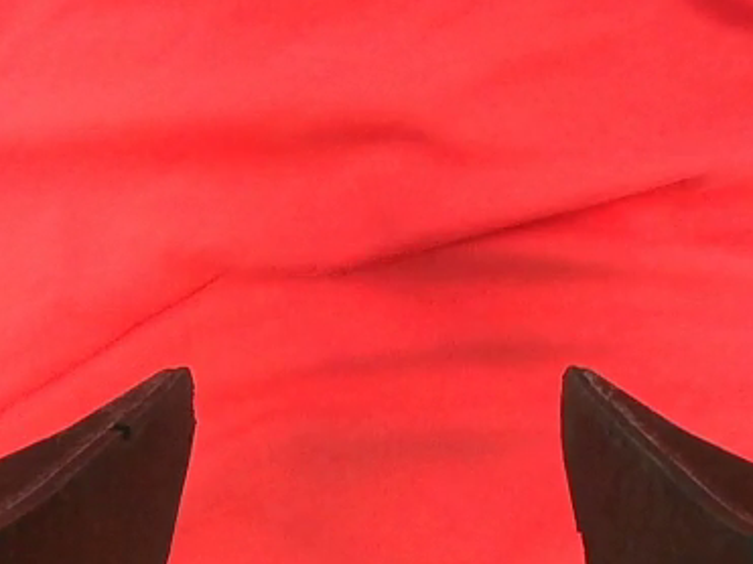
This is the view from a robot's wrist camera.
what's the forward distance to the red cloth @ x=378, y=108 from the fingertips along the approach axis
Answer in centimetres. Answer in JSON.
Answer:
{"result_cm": 11.9}
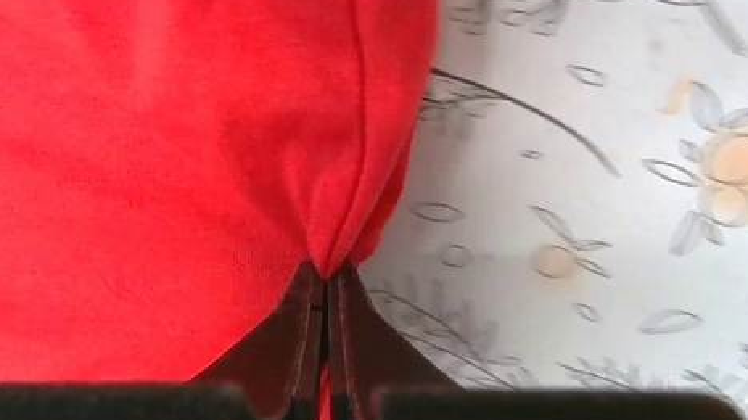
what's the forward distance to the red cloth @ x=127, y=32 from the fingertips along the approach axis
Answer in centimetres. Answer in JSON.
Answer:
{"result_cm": 3.3}
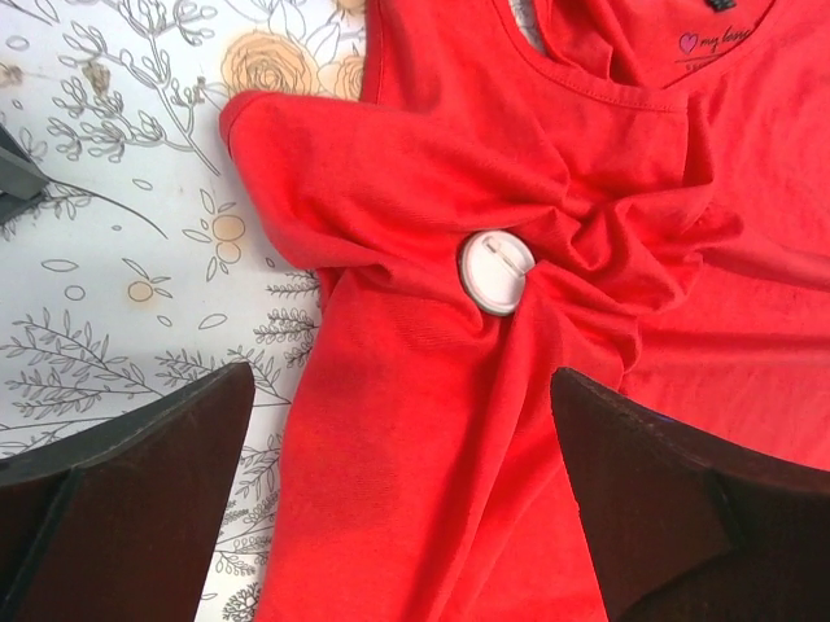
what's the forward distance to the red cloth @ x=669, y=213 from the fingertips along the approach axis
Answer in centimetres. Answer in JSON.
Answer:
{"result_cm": 12.0}
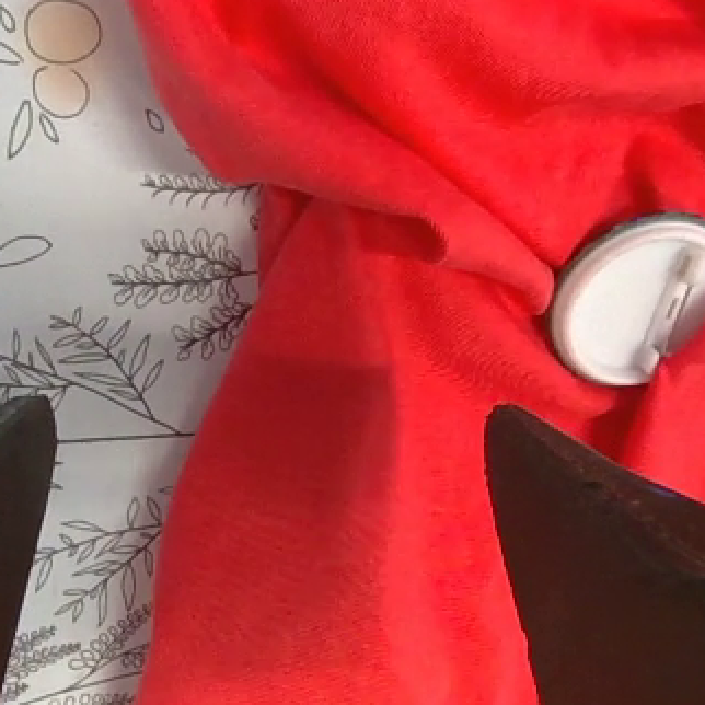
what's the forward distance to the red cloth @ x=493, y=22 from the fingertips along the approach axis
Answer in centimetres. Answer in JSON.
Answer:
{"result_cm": 4.9}
